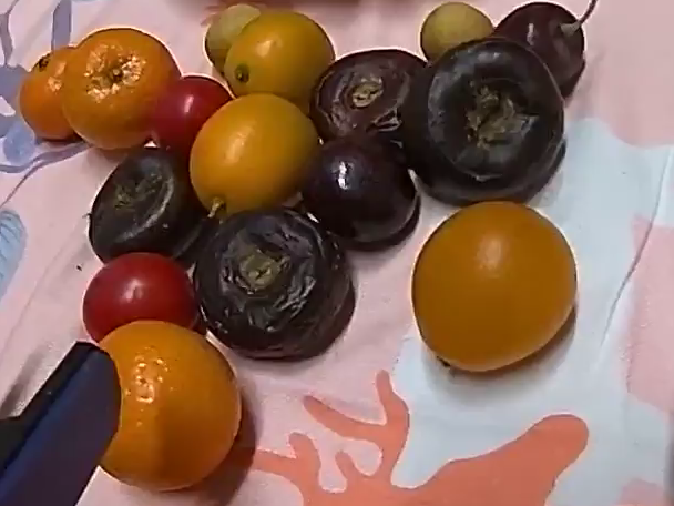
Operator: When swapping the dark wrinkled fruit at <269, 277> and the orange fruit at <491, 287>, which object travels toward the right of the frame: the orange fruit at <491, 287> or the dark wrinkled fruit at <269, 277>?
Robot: the dark wrinkled fruit
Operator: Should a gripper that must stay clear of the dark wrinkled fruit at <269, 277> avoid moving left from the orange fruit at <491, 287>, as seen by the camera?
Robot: yes
